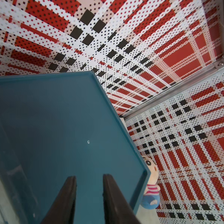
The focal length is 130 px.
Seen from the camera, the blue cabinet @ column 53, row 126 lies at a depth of 129 mm.
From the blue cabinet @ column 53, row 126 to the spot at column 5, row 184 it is 63 mm.
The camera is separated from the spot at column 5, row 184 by 78 mm.
